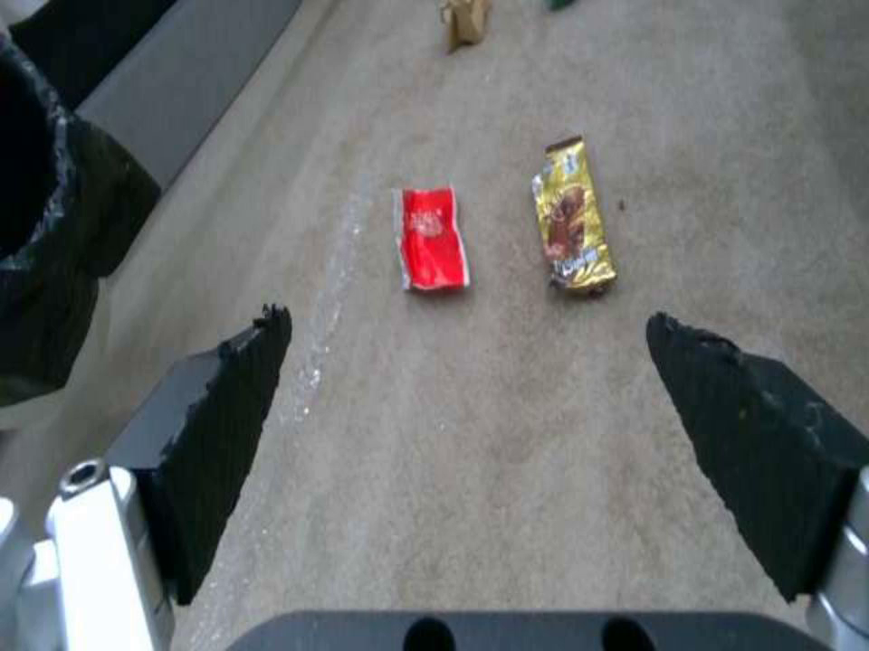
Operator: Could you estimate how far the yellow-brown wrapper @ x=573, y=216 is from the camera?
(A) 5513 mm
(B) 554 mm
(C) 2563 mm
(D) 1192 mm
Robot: (B)
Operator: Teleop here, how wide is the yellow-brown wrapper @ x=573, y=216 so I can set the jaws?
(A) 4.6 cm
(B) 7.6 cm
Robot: (B)
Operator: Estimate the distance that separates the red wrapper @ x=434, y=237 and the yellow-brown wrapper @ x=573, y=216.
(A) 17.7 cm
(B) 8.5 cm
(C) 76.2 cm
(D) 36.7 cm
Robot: (A)
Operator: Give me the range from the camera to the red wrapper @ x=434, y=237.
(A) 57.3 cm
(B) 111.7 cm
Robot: (A)
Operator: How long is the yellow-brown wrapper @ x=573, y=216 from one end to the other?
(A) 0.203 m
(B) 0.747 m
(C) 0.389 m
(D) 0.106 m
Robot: (A)
